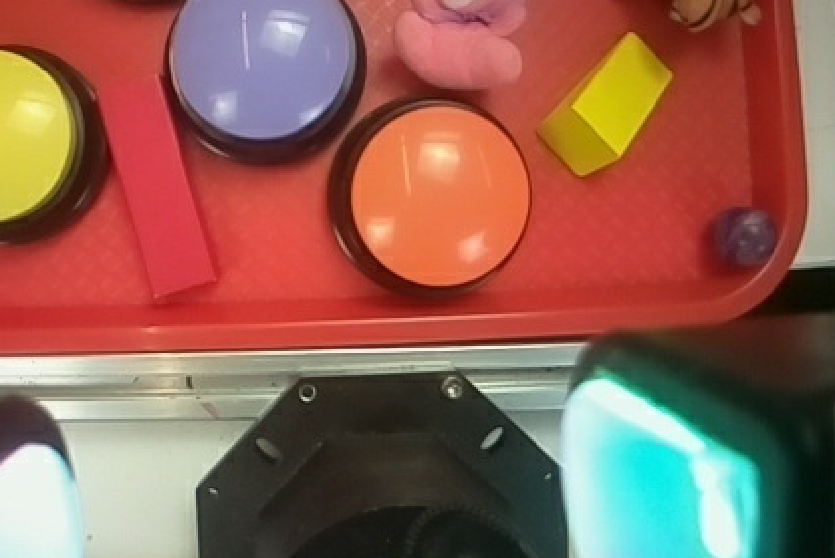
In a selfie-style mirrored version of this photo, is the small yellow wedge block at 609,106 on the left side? yes
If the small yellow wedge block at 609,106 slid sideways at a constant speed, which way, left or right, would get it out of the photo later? left
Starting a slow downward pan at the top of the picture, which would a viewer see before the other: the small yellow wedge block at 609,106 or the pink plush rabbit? the pink plush rabbit
